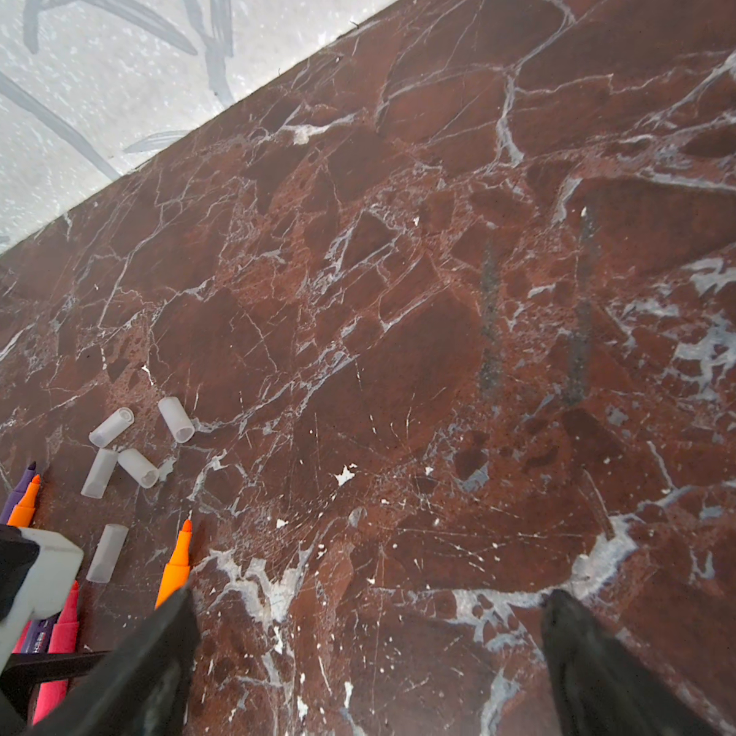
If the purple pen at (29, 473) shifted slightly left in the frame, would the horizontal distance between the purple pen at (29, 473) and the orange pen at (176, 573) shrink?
No
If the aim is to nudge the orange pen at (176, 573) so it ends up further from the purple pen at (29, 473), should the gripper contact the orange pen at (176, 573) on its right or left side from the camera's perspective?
Left
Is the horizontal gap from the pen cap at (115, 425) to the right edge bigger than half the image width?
Yes
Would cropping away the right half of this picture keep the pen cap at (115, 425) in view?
Yes
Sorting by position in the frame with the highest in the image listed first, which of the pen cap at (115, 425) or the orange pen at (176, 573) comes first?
The pen cap
